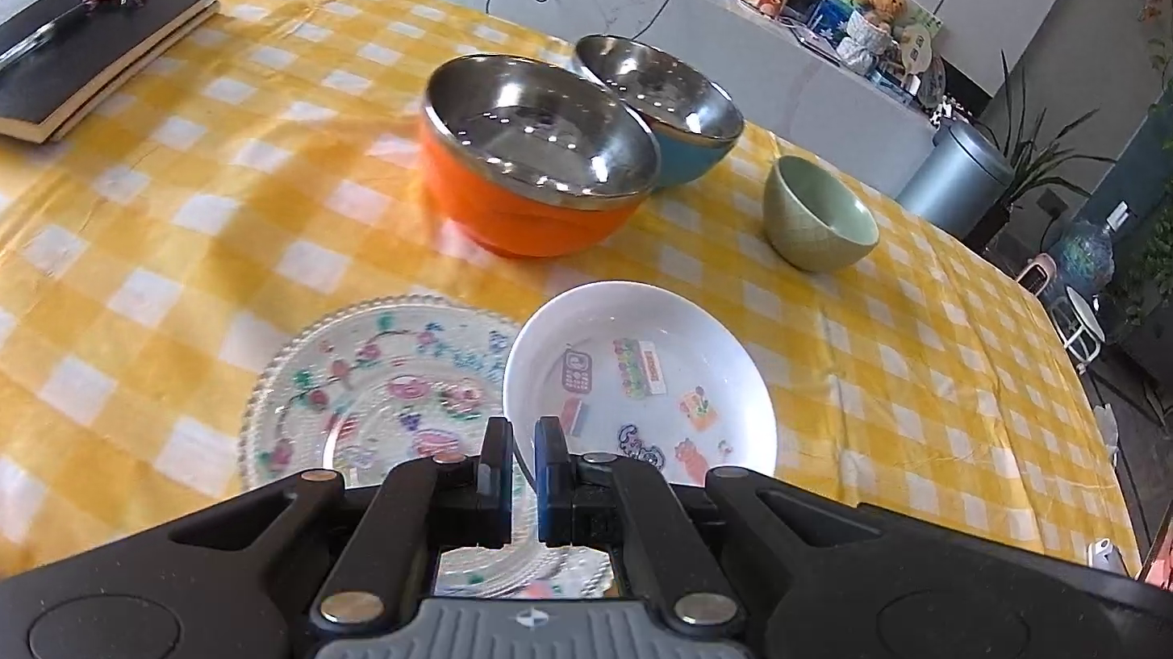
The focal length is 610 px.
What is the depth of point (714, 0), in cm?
141.8
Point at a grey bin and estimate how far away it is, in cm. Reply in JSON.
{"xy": [964, 174], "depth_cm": 133.7}
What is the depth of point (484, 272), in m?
0.326
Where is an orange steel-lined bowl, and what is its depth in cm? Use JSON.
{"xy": [574, 145], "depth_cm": 34.8}
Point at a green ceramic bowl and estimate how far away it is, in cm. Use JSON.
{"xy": [799, 226], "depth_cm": 39.7}
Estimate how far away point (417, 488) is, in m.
0.092
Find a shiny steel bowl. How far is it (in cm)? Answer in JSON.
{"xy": [525, 123], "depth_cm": 34.6}
